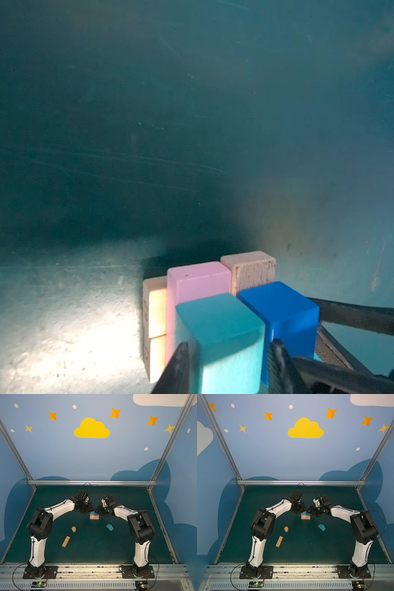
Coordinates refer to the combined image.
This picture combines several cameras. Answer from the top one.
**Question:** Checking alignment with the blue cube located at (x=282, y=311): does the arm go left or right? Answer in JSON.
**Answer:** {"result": "right"}

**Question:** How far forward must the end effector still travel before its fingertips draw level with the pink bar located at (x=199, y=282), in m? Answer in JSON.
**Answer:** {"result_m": 0.029}

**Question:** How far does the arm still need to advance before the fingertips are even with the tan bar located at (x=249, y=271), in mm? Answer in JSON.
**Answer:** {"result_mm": 42}

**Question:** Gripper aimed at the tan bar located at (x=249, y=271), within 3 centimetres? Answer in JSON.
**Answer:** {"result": true}

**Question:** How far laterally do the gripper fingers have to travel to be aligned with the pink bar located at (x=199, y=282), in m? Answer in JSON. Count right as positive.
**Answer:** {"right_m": -0.013}

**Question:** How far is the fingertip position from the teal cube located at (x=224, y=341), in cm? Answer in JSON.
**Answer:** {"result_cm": 0.3}

